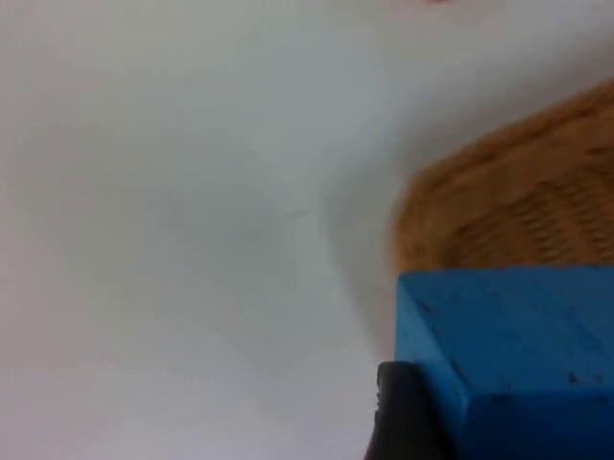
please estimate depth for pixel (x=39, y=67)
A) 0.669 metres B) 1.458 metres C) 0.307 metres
C) 0.307 metres

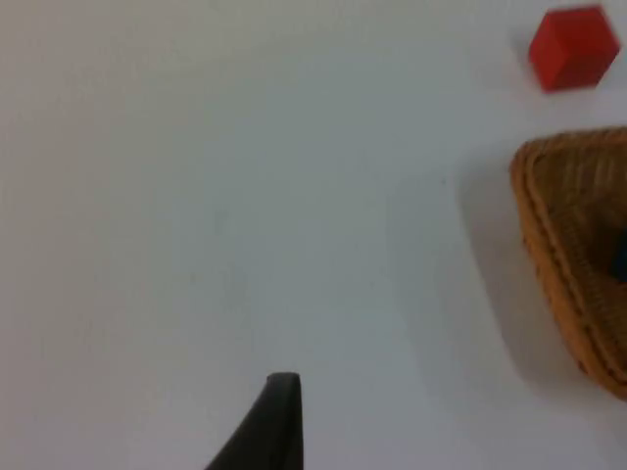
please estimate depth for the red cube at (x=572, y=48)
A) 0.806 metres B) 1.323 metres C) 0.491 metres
C) 0.491 metres

